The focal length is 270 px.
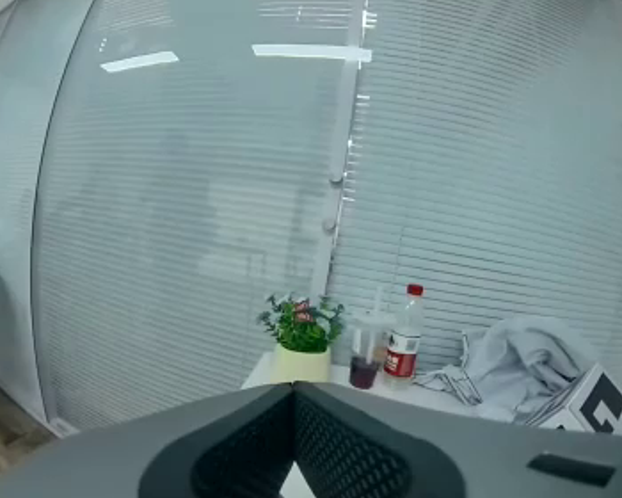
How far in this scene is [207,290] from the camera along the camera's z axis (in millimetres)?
651

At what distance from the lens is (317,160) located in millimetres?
603

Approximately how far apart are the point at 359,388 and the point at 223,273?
16.31 inches

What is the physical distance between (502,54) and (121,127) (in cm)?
111.1

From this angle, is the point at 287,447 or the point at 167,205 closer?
the point at 287,447

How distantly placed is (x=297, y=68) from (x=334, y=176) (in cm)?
30.6

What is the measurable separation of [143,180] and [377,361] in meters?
0.755

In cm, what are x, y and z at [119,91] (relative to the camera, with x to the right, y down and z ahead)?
(-60.3, -50.3, 66.2)

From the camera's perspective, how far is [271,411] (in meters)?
0.082

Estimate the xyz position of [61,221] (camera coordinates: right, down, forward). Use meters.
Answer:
(-0.857, -0.094, 0.709)

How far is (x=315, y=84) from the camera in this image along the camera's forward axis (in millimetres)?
594

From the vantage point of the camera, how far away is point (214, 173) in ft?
2.082

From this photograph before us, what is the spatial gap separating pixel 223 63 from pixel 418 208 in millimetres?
636

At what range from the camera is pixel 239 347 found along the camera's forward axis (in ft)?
2.127

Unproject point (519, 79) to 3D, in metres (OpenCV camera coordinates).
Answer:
(0.562, -0.449, 0.543)

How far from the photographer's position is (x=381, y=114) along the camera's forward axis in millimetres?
586

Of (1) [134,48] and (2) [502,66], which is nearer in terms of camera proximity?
(2) [502,66]

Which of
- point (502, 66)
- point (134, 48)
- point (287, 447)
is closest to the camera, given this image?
point (287, 447)

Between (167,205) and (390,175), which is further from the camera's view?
(167,205)

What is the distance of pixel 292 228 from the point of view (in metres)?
0.618

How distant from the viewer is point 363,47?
579 millimetres

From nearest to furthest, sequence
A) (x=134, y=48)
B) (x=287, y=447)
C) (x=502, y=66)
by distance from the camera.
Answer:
1. (x=287, y=447)
2. (x=502, y=66)
3. (x=134, y=48)

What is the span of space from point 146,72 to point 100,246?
22.02 inches
